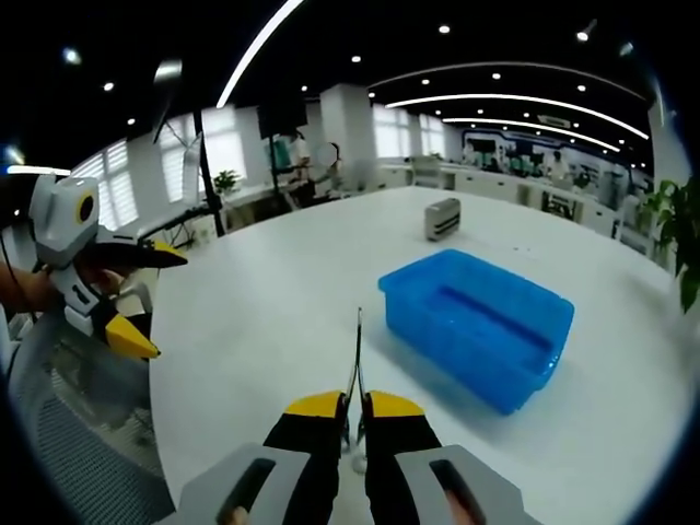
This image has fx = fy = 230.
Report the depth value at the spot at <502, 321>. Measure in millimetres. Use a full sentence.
From the lens, the spot at <502, 321> is about 212 millimetres away.
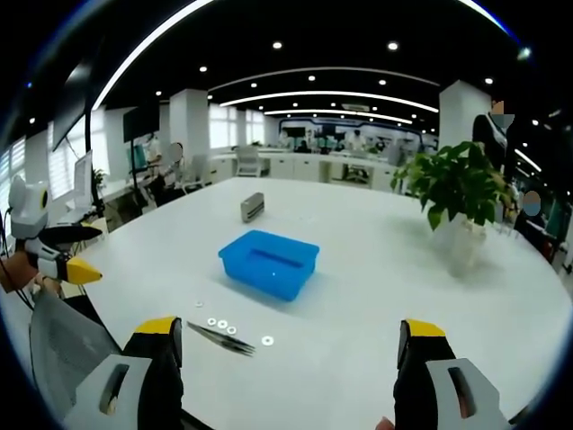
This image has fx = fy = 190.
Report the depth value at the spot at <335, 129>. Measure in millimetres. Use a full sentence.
From the lens, the spot at <335, 129> is about 5230 millimetres away.
